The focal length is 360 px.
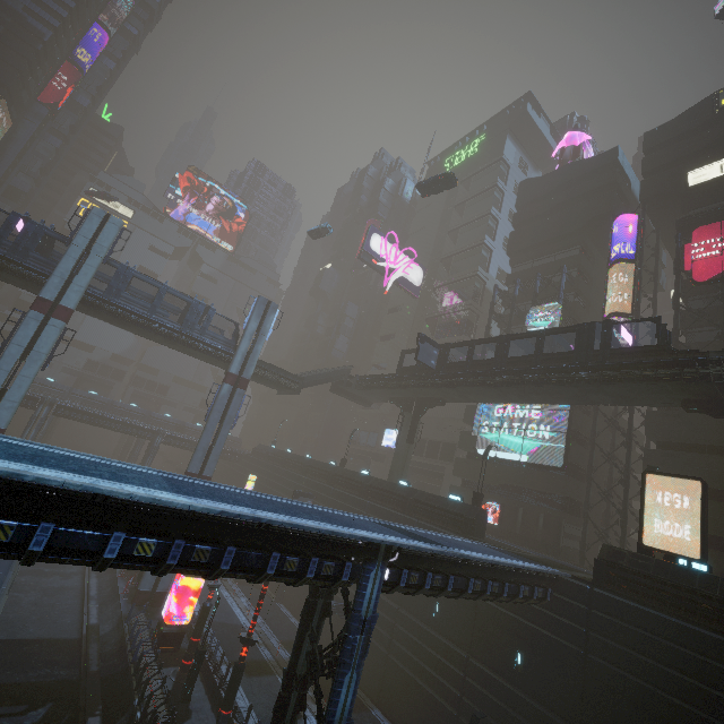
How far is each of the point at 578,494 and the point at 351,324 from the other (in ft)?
184

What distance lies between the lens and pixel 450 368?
3206 centimetres

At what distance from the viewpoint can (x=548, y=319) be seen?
36250 mm

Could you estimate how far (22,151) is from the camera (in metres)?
70.9

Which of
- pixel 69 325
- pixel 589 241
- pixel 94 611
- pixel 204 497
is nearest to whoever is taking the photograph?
pixel 204 497

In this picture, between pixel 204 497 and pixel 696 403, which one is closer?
pixel 204 497

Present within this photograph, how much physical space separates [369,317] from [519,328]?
133ft

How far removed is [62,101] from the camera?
7669 cm

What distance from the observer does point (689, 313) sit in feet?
96.6

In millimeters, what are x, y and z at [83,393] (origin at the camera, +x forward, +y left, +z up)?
(59281, 45665, -5094)

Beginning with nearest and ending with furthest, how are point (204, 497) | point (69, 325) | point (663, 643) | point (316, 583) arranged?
point (204, 497), point (316, 583), point (663, 643), point (69, 325)

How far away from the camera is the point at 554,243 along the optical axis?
42.6 meters

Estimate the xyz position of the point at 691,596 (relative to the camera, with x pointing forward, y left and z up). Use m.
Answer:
(15.55, -14.16, -10.08)

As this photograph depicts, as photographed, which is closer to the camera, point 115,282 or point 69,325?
point 115,282

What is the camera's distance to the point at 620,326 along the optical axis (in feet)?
79.4

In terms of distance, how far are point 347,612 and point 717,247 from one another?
35.8 m

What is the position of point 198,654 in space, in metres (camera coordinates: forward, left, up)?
(20.05, 9.05, -16.19)

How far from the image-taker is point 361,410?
65188 millimetres

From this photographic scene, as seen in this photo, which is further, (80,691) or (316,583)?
(80,691)

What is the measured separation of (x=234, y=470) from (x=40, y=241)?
1645 inches

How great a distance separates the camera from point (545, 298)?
41.0 metres

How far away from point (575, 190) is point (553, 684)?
45956 millimetres

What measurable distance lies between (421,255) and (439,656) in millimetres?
62240
